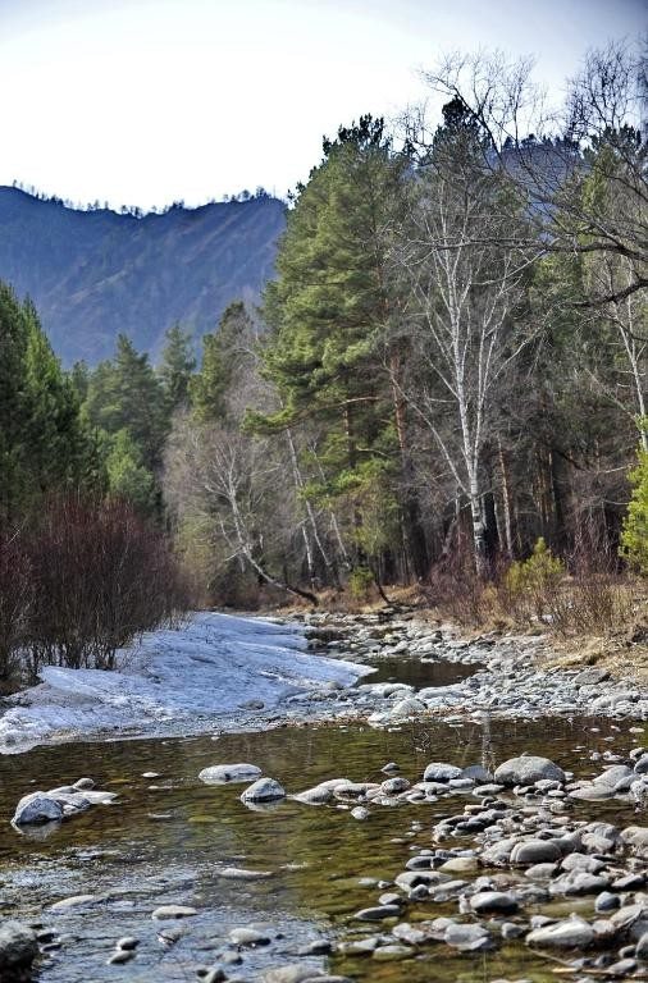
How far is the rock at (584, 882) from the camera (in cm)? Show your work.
Edges: (550, 889), (611, 880)
True size ≈ 27.1 cm
Size in the image = √((611 - 550)² + (889 - 880)²) = 62 px
Focal length ≈ 1010 px
Depth = focal length × true size / size in the image = 1010 × 27.1 / 62 = 441.5 cm
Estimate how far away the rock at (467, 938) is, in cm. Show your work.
Edges: (443, 937), (491, 938)
True size ≈ 18.6 cm
Size in the image = √((491 - 443)² + (938 - 937)²) = 48 px
Depth = focal length × true size / size in the image = 1010 × 18.6 / 48 = 391.4 cm
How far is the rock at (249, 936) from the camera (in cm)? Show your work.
Edges: (229, 937), (270, 937)
True size ≈ 16.5 cm
Size in the image = 270 - 229 = 41 px
Depth = focal length × true size / size in the image = 1010 × 16.5 / 41 = 406.5 cm
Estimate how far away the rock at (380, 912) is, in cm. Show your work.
Edges: (353, 917), (400, 909)
True size ≈ 20.4 cm
Size in the image = √((400 - 353)² + (917 - 909)²) = 48 px
Depth = focal length × true size / size in the image = 1010 × 20.4 / 48 = 429.2 cm
